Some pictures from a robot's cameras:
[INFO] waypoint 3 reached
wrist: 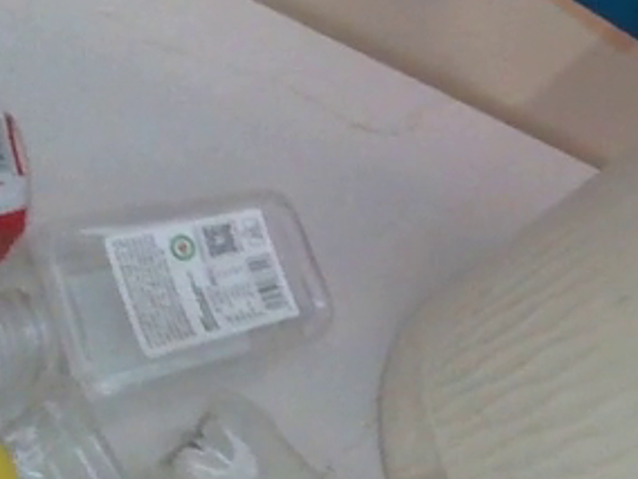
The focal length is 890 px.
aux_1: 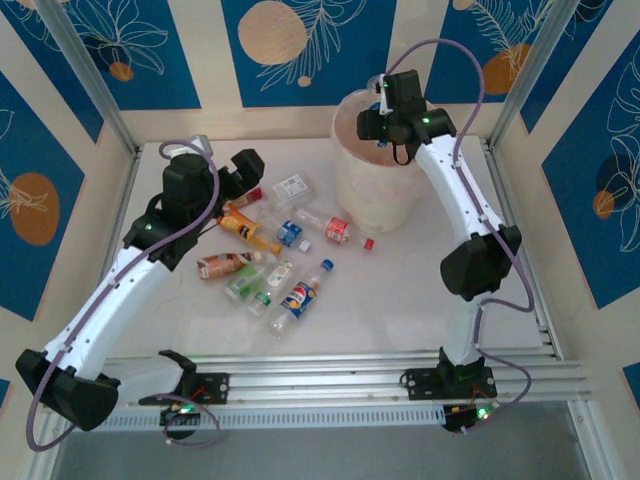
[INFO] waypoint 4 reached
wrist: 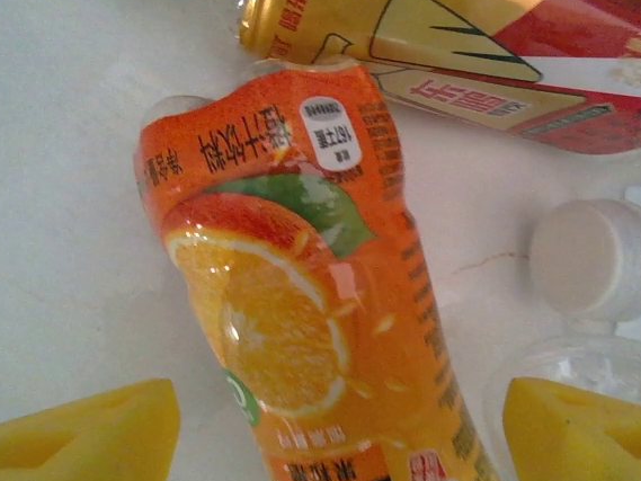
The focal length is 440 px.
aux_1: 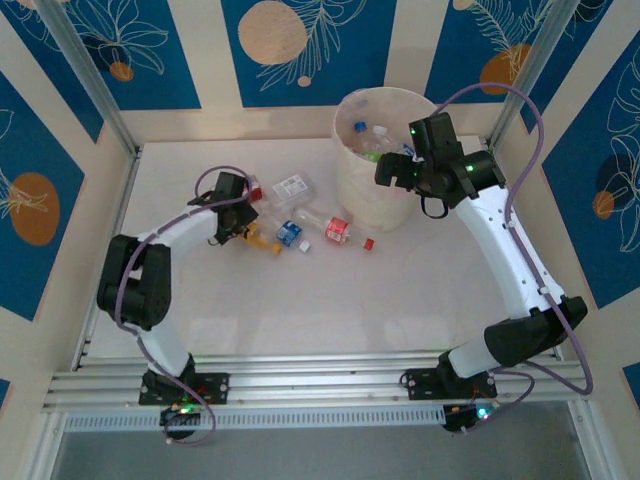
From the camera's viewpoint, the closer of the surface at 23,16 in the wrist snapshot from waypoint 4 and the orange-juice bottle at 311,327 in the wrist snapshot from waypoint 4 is the orange-juice bottle at 311,327 in the wrist snapshot from waypoint 4.
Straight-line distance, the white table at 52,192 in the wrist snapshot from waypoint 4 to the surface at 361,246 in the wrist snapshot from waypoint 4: 97mm.
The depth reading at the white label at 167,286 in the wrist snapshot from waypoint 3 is 425mm.
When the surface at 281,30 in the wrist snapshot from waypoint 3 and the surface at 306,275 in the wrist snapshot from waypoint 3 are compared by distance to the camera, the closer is the surface at 306,275 in the wrist snapshot from waypoint 3.
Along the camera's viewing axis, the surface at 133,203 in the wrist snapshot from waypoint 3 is 492mm out.
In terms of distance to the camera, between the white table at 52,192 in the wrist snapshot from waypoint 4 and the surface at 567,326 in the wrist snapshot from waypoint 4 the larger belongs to the surface at 567,326 in the wrist snapshot from waypoint 4.
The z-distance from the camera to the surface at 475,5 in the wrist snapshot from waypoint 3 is 602mm.
